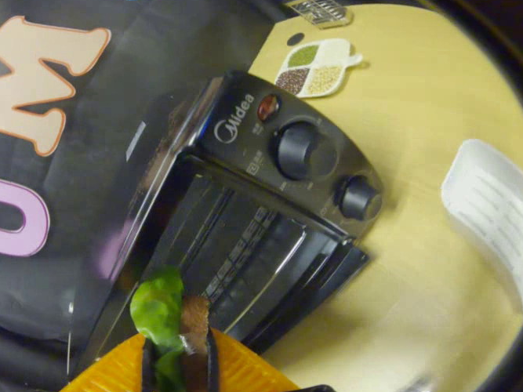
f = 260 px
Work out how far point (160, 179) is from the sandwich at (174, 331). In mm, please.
91
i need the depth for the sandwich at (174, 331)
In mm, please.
104
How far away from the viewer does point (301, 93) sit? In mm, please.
389
